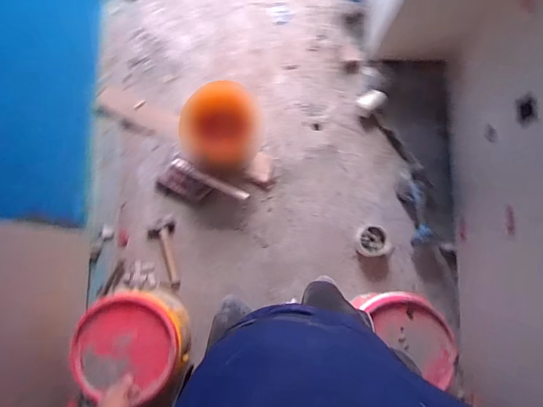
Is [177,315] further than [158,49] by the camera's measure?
No

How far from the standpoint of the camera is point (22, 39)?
4.517 ft

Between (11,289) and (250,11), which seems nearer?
(11,289)

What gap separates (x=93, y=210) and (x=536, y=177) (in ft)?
4.869

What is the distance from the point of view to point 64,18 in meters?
1.537

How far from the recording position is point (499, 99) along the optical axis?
4.163 feet

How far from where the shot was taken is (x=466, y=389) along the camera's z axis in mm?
1407

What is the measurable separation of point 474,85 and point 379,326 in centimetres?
87.1

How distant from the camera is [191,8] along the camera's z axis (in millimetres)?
1728

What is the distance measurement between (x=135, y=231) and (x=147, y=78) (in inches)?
24.63

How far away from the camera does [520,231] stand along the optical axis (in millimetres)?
1147

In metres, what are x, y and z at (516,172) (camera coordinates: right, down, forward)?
(0.714, -0.090, 1.181)

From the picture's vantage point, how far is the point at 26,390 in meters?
1.538

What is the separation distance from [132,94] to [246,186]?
0.592 m

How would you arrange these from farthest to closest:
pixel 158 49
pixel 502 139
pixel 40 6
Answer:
pixel 158 49
pixel 40 6
pixel 502 139

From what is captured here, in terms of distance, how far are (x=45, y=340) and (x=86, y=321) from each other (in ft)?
1.790

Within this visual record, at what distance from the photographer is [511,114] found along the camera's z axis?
1.214 m

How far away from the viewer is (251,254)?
1.550m

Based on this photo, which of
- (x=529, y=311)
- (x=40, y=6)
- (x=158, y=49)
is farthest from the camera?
(x=158, y=49)

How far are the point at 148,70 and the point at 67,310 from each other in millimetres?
1076

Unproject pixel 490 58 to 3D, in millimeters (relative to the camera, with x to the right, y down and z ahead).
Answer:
(693, -460, 1281)

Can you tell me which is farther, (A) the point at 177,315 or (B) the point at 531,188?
(A) the point at 177,315

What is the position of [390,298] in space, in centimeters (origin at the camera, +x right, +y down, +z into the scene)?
(35.9, 28.9, 121.9)
